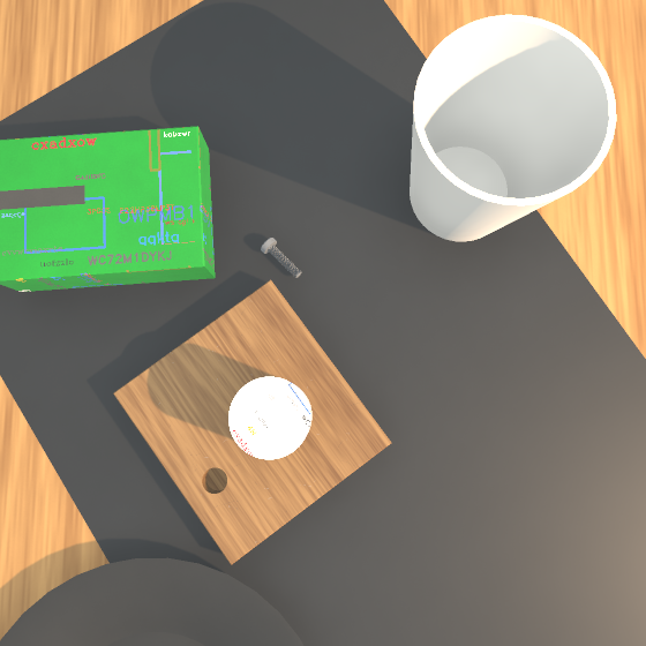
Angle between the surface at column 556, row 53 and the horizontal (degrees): 82 deg
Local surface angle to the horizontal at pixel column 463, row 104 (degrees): 82 deg
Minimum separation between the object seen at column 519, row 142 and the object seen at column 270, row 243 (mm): 71 mm
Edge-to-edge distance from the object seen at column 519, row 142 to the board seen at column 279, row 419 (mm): 85 mm
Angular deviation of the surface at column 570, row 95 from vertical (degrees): 7 deg
